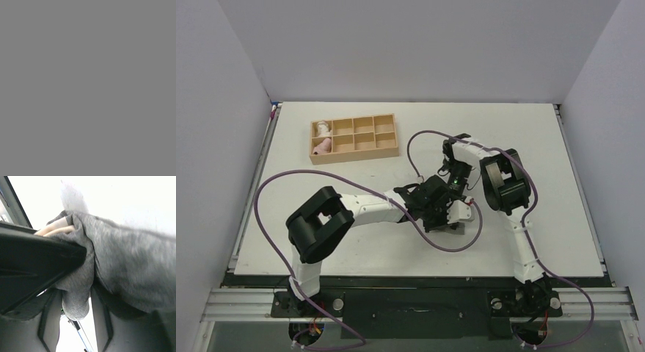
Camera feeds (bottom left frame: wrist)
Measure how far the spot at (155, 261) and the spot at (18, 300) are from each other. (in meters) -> 0.078 metres
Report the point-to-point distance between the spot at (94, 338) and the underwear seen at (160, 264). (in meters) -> 0.302 metres
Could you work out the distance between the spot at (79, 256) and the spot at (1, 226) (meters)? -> 0.053 metres
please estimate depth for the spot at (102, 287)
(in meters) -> 0.121 metres
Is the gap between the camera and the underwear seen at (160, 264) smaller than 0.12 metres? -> yes
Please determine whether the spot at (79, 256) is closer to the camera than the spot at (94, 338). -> yes
